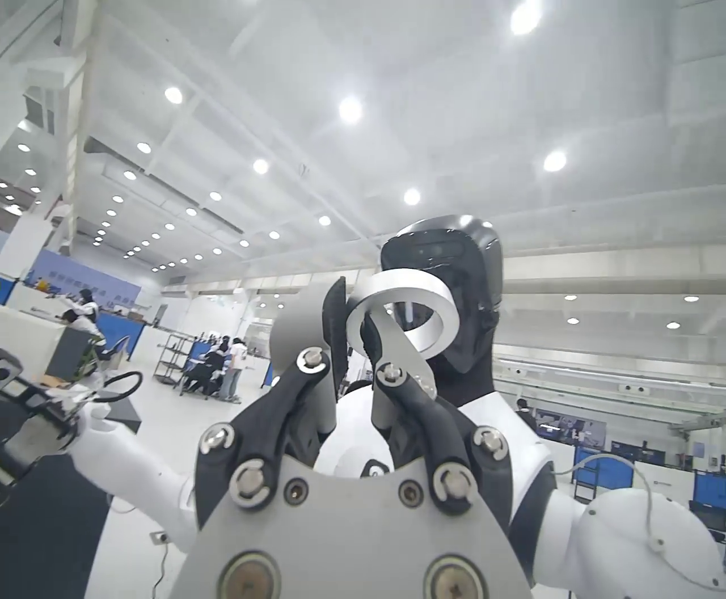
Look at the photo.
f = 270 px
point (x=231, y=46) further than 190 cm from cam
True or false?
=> true
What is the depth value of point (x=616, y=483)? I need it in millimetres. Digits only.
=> 3502
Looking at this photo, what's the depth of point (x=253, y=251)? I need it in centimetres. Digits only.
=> 752.2
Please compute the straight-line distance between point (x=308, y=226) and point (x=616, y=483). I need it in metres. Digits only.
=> 6.902
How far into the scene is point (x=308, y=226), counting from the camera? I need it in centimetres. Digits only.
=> 605.9
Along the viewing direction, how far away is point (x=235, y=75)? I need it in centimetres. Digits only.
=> 335.4
